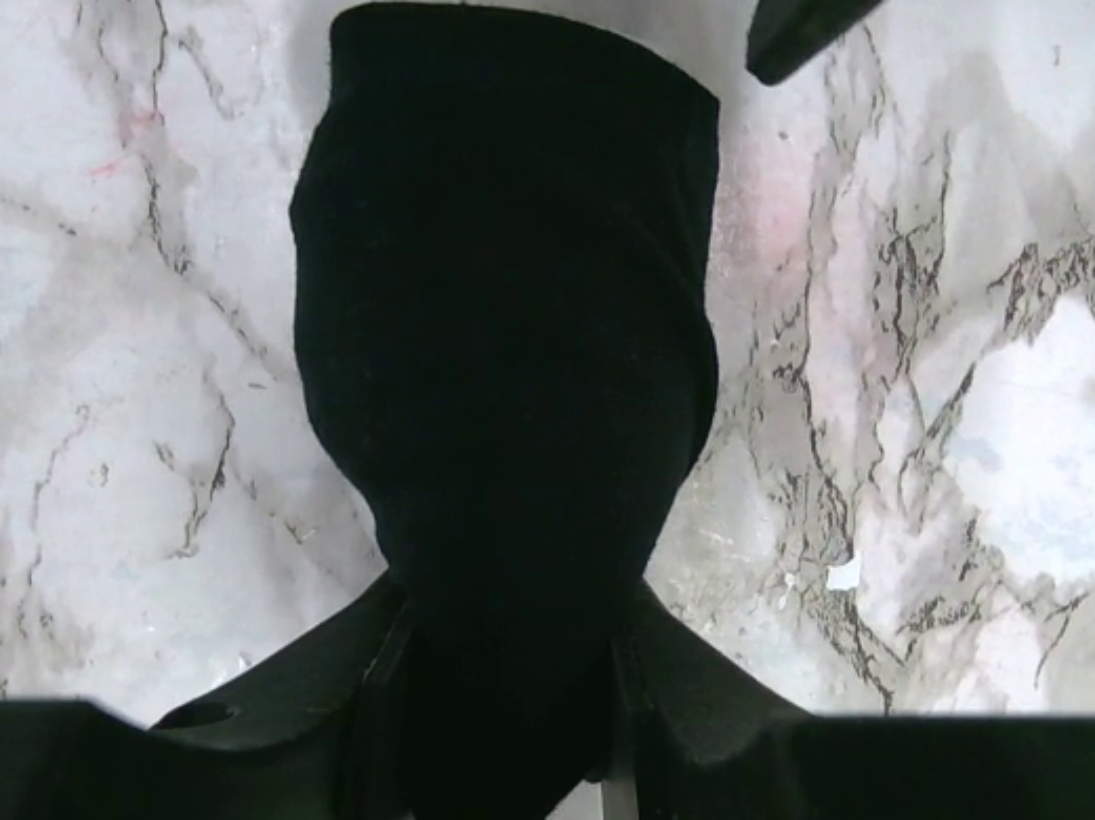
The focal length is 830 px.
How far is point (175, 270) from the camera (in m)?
0.141
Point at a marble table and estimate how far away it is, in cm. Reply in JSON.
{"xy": [51, 413], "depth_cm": 14.1}
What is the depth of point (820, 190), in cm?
15.3
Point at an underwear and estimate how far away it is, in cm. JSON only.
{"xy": [503, 352], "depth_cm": 10.0}
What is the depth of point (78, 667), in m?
0.147
